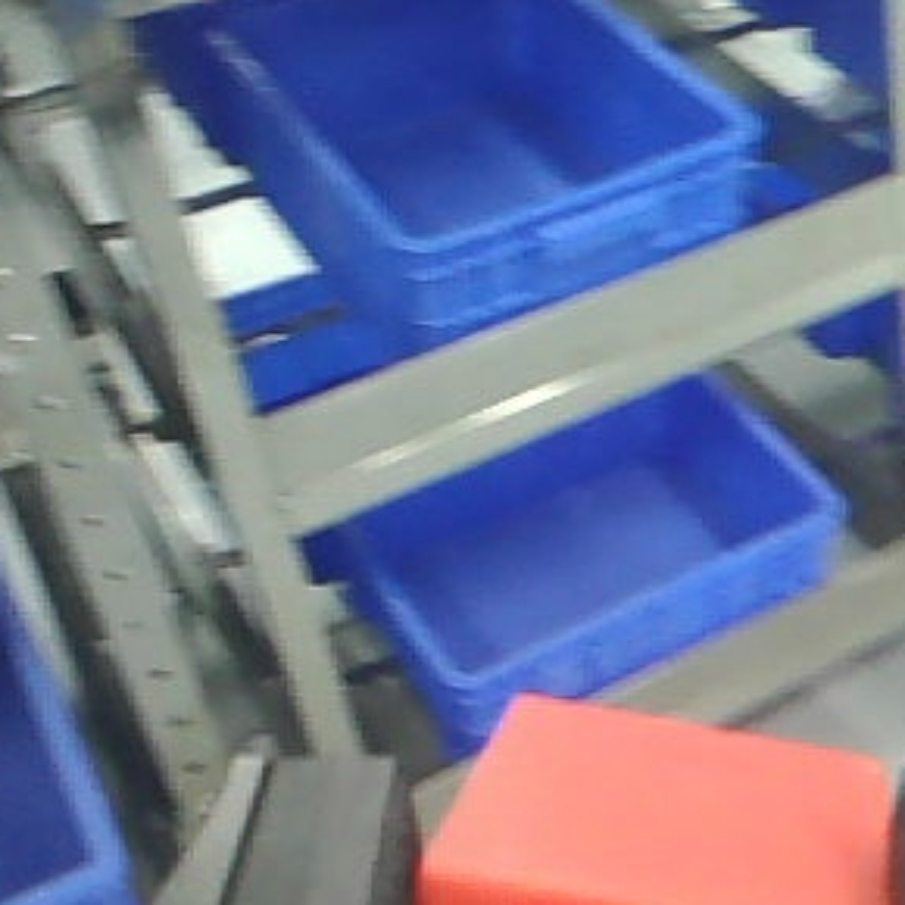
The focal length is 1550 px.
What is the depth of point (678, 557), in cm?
155.7
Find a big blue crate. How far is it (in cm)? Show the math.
Position in the image: (566, 566)
Edges: (398, 642), (793, 454)
Size in pixels = sqrt((793 - 398)^2 + (642 - 454)^2) = 437 px
True size ≈ 40.7 cm
Depth = focal length * true size / size in pixels = 1550 * 40.7 / 437 = 144.4 cm
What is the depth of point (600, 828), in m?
0.109
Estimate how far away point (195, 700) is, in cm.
115.9
